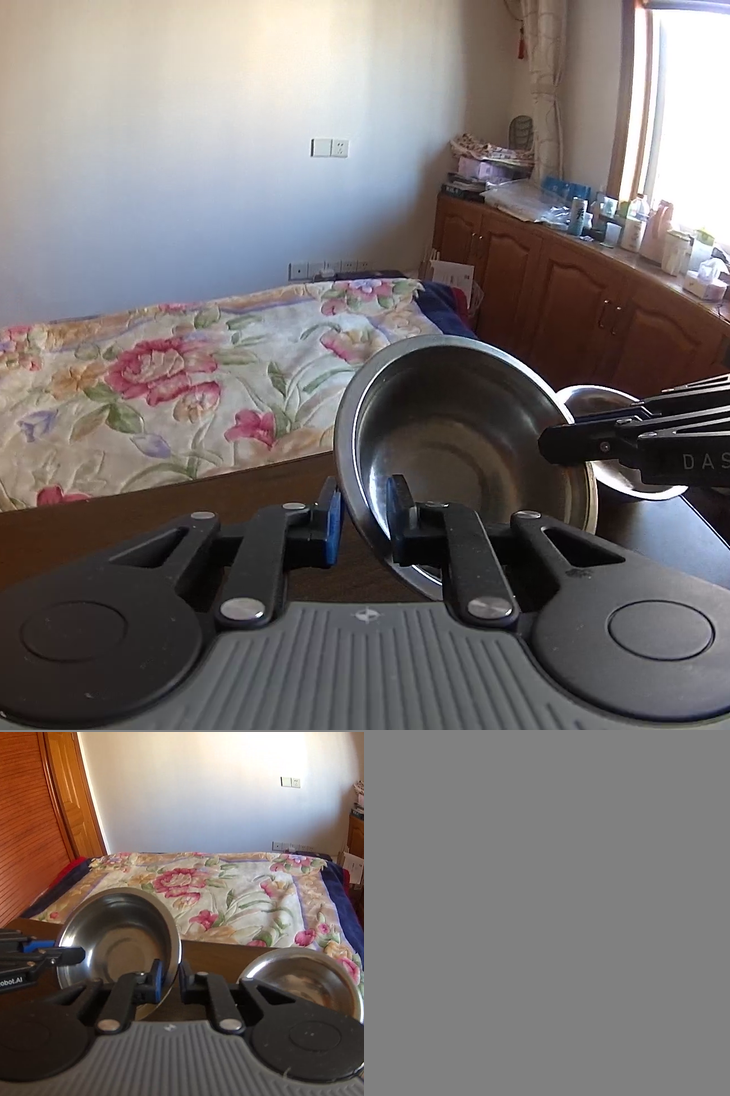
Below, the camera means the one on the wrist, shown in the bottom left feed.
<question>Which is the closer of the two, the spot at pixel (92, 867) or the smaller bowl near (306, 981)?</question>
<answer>smaller bowl near (306, 981)</answer>
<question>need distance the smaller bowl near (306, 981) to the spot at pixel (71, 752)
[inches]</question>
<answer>95.0</answer>
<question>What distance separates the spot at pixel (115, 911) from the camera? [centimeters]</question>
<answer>17.1</answer>
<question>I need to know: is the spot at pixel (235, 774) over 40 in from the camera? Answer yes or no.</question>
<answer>Yes.</answer>
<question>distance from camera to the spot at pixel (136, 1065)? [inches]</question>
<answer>1.6</answer>
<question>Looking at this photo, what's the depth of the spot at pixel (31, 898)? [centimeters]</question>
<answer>89.4</answer>
